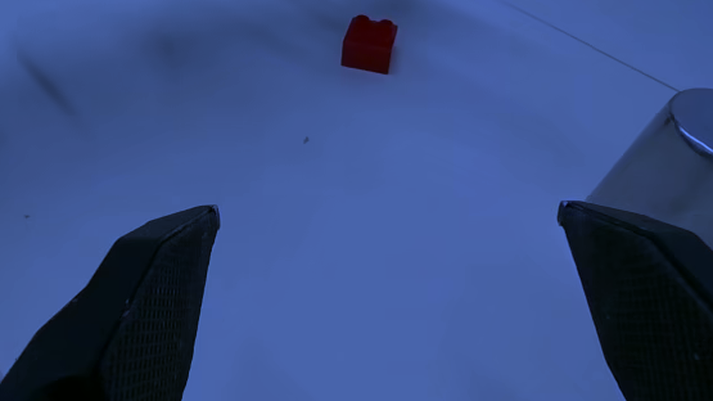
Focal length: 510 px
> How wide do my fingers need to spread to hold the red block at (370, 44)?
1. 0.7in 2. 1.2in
2
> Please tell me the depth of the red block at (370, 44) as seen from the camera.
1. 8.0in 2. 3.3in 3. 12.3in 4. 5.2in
3
